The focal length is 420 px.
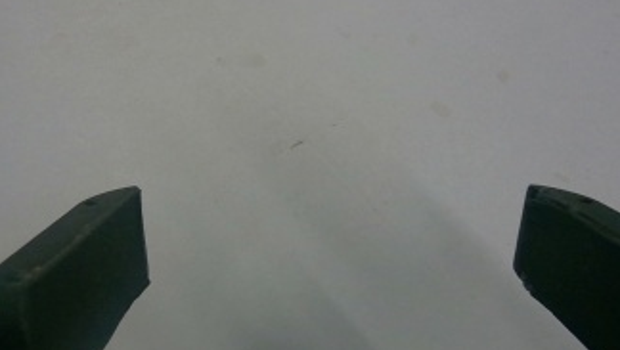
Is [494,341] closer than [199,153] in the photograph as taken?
Yes

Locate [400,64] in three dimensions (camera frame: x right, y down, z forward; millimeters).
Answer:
(43, -53, 200)

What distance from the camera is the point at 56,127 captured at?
0.168 meters

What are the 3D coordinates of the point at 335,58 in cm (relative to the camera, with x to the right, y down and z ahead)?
(1.2, -5.5, 19.9)

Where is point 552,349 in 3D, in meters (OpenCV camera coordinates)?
(0.083, 0.060, 0.145)

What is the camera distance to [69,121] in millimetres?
170

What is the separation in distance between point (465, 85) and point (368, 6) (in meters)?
0.065

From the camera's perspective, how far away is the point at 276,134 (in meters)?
0.177

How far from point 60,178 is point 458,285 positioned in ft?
0.514

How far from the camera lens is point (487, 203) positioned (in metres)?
0.170

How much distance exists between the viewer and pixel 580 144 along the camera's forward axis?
0.186 meters

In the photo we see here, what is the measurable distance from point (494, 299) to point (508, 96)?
9.6 cm

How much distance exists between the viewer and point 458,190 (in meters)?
0.172

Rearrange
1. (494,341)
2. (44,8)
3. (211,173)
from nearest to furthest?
(494,341) < (211,173) < (44,8)

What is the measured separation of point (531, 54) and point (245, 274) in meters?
0.174

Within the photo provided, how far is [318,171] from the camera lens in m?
0.170

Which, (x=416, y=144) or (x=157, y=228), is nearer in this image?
(x=157, y=228)

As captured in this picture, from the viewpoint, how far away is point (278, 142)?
0.175 meters

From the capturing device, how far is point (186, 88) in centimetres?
18.3

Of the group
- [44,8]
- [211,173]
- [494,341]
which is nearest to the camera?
[494,341]

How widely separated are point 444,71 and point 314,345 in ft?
0.450

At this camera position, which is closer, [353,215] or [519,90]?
[353,215]

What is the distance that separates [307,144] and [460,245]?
0.072 meters
